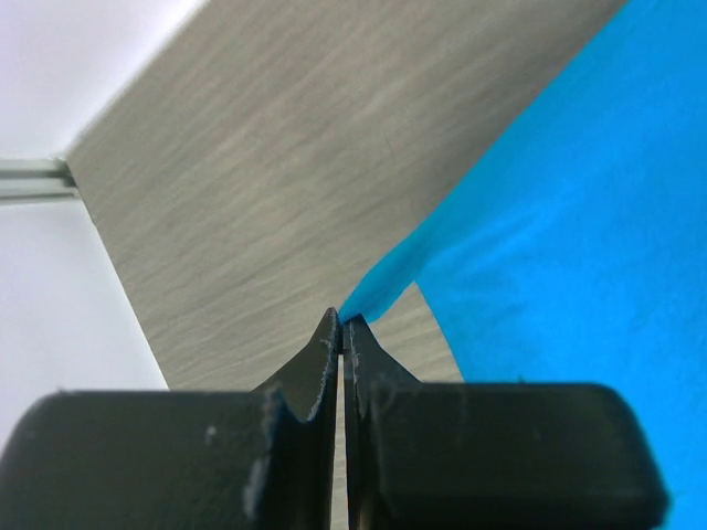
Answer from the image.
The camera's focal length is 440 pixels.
Q1. Give me the range from the camera to the spot at (549,284).
[A] 20.9 cm [B] 11.2 cm
A1. A

Q2. Depth reading at the spot at (128,248)?
[A] 20.3 cm [B] 34.9 cm
A2. B

Q3. Using depth, how far is the spot at (169,277) from the spot at (549,284)?
[A] 13.1 cm [B] 26.8 cm [C] 18.7 cm [D] 9.1 cm
A3. B

Q4. Farther one, the spot at (169,277) or the spot at (251,36)?
[A] the spot at (169,277) [B] the spot at (251,36)
A4. A

Q5. What's the depth to the spot at (301,244)?
[A] 27.0 cm [B] 15.9 cm
A5. A

Q6. Is the spot at (42,91) more than 20 cm from where the picture was taken?
[A] Yes [B] No
A6. A

